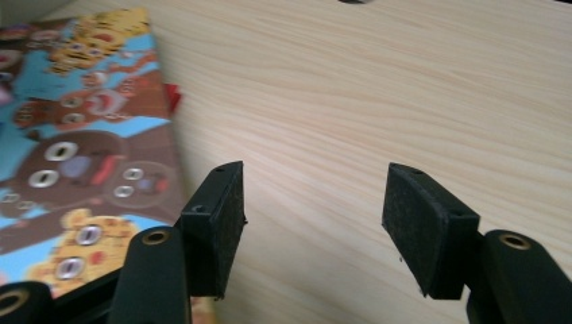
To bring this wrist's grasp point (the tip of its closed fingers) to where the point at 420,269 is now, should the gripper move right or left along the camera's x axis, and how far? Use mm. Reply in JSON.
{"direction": "right", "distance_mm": 26}

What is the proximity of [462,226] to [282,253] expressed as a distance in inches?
3.75

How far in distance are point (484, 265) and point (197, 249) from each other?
0.208 feet

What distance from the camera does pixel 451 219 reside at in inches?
2.61

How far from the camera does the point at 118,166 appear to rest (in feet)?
0.455

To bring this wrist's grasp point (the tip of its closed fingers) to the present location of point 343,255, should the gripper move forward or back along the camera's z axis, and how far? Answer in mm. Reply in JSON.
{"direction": "forward", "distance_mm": 33}

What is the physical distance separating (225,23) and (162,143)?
0.554 ft

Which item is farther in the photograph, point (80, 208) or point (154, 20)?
point (154, 20)

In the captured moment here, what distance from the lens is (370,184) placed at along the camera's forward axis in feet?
0.555

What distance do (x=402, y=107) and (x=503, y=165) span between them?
7.1 centimetres

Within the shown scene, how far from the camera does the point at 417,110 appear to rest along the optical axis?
204 millimetres

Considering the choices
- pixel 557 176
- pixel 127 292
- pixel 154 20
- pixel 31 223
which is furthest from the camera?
pixel 154 20

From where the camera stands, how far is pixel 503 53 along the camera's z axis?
0.239 metres

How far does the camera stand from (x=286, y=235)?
0.498 feet

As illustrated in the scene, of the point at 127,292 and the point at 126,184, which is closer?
the point at 127,292

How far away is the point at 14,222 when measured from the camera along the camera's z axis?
0.397ft

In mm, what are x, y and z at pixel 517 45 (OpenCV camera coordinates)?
(196, -99, 245)

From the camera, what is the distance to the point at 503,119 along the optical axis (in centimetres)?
19.7

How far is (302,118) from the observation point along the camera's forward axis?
20.0 cm

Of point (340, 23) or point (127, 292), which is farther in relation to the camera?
point (340, 23)

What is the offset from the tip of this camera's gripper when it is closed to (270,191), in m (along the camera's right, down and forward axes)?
(-0.017, 0.008, 0.055)

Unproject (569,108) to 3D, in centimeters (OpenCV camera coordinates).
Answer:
(19.7, -3.8, 20.2)

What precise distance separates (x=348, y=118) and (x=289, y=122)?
4.1cm

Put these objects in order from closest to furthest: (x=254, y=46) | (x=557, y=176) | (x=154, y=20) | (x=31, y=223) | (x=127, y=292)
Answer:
1. (x=127, y=292)
2. (x=31, y=223)
3. (x=557, y=176)
4. (x=254, y=46)
5. (x=154, y=20)

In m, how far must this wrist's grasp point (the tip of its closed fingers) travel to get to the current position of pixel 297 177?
0.060

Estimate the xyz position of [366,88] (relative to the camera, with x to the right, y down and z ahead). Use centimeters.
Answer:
(6.0, -5.5, 21.7)

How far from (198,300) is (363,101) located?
16.7 cm
